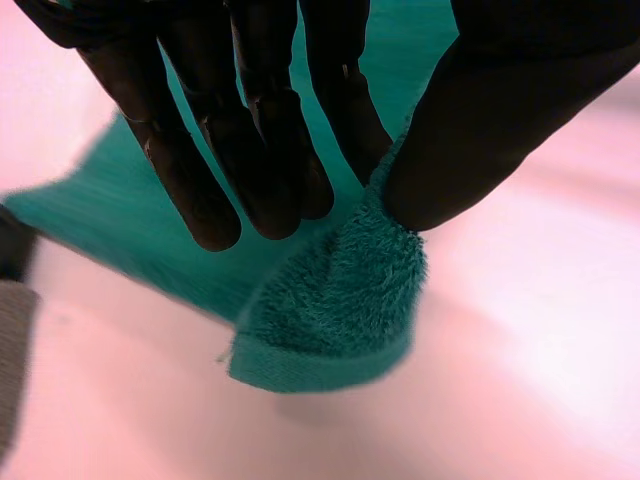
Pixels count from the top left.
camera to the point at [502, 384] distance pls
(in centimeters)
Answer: The depth is 17.7cm.
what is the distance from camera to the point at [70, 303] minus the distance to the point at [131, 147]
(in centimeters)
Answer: That's about -4.7cm.
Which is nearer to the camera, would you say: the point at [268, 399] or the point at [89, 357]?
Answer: That's the point at [268, 399].
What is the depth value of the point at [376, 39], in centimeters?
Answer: I'd say 26.2cm.
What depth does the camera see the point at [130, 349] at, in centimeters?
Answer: About 23.3cm from the camera.
